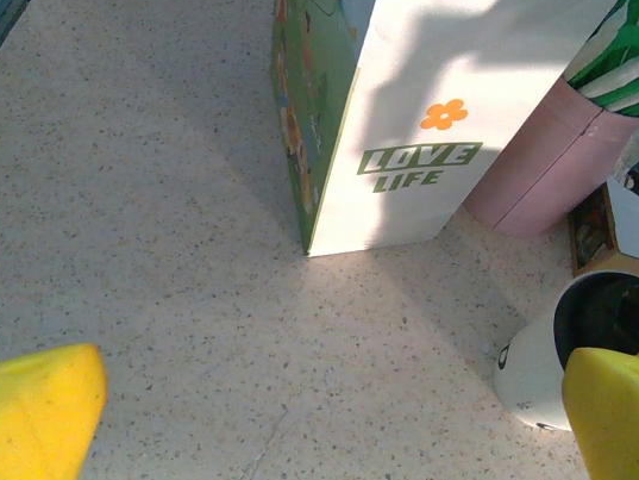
Prompt: Scanning the gripper right-to-left across the camera view, does it line up with the paper cup located at column 531, row 375 before or after crossing where it is now?
Response: before

Prompt: Would the paper cup located at column 531, row 375 be right of centre in a horizontally flipped copy of this image?
Response: no

